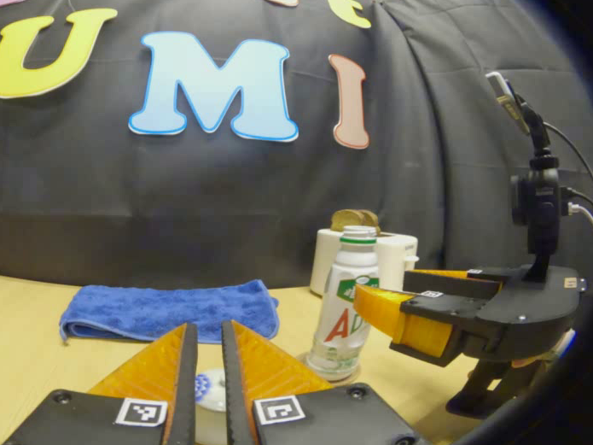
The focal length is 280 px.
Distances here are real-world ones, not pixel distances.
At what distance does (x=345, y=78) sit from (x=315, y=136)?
0.757 feet

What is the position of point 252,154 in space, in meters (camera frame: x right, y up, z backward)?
(-0.089, 0.163, -0.549)

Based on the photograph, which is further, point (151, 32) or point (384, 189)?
point (384, 189)

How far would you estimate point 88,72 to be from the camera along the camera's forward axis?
36.1 centimetres

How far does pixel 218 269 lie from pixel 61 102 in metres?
0.54

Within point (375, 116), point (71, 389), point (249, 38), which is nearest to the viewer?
point (71, 389)

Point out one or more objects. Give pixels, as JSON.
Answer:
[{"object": "teapot lid", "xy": [211, 400]}]

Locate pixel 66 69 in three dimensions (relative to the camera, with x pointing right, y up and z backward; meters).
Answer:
(-0.437, 0.368, -0.317)

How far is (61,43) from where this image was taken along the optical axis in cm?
29.7

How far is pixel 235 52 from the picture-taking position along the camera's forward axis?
51.8 centimetres

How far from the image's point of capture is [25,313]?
0.24m

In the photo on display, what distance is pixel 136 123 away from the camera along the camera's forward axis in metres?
0.43

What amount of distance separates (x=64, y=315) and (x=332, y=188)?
60.9 cm

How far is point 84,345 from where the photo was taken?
242 millimetres

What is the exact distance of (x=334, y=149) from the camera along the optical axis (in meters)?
0.64

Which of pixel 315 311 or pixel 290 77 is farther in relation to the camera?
pixel 290 77

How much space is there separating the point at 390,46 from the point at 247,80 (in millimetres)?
525

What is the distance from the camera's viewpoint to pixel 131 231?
1.485 feet
